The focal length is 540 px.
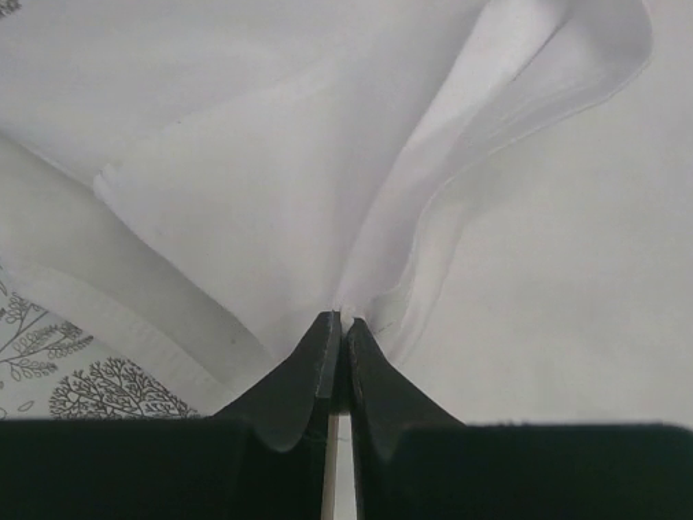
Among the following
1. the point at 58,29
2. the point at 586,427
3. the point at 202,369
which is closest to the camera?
the point at 586,427

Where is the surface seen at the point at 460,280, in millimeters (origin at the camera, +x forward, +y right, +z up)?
(208, 44, -8)

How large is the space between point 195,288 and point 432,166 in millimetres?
96

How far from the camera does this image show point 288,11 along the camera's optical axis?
0.180 metres

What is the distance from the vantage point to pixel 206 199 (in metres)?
0.187

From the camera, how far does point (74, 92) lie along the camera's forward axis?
17.6cm

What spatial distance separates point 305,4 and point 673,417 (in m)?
0.227

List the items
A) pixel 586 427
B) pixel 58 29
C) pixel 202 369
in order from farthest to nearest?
pixel 202 369 > pixel 58 29 > pixel 586 427

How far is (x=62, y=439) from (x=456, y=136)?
0.548 ft

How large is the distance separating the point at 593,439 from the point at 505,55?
0.566 feet

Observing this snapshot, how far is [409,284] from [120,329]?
10.7 centimetres

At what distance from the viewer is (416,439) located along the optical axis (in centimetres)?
3.4

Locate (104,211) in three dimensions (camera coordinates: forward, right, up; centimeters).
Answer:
(18.7, -8.4, 1.7)

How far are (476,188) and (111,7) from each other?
5.48 inches

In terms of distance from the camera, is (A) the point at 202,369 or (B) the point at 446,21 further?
(A) the point at 202,369

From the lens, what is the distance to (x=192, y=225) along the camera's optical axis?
0.617ft

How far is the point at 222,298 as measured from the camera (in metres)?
0.194

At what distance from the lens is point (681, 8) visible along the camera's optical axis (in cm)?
19.4

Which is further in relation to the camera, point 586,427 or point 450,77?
point 450,77

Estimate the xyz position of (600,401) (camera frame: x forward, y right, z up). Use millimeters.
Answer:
(227, 108, -60)

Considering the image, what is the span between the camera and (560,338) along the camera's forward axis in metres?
0.219

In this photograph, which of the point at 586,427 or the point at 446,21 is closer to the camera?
the point at 586,427

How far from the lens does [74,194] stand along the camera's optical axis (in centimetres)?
18.6
